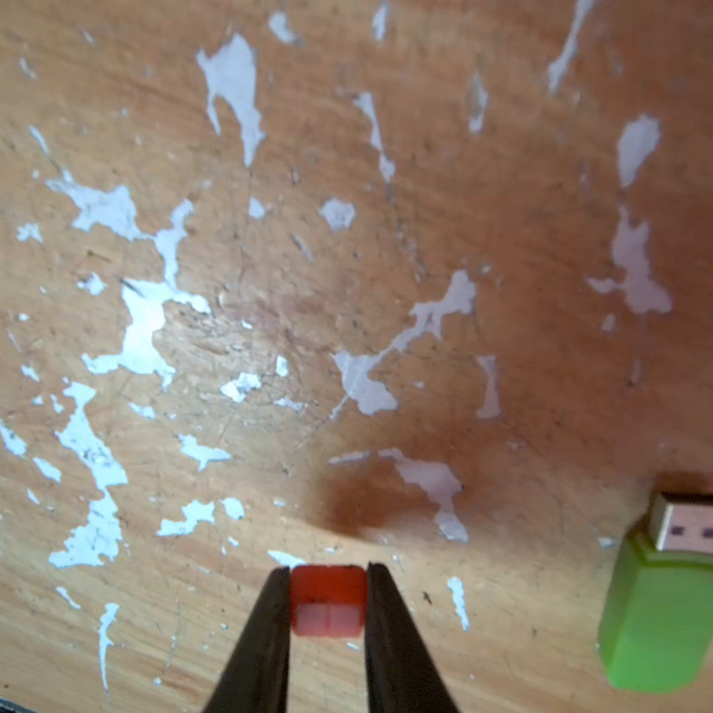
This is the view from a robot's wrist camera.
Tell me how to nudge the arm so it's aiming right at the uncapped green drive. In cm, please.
right: 7.6 centimeters and down: 0.2 centimeters
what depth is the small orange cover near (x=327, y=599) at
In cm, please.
9.0 centimeters
